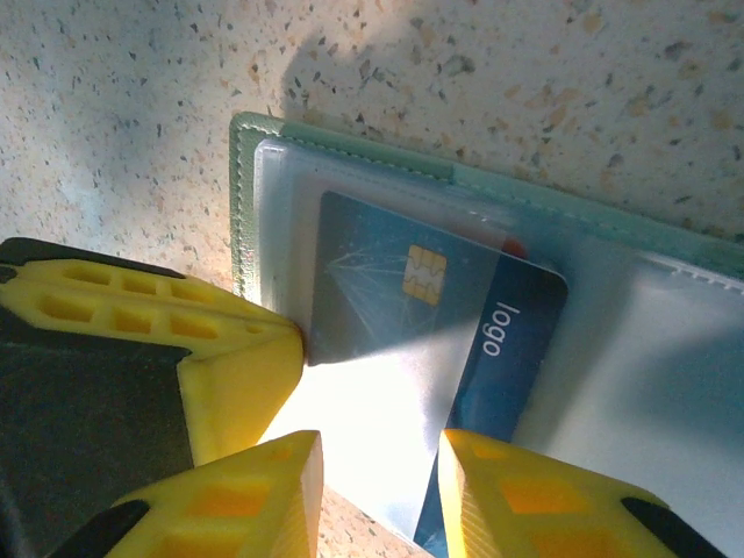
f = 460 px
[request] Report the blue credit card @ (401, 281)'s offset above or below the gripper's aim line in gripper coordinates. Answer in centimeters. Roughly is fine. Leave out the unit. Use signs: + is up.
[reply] 3
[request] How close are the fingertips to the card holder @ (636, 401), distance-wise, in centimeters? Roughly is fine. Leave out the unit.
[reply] 5
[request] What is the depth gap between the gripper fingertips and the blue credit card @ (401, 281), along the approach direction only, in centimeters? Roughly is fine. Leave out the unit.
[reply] 2
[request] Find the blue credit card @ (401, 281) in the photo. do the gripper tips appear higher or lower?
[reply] lower
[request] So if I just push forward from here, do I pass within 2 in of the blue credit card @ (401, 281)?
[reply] yes
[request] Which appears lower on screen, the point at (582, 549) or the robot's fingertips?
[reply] the point at (582, 549)
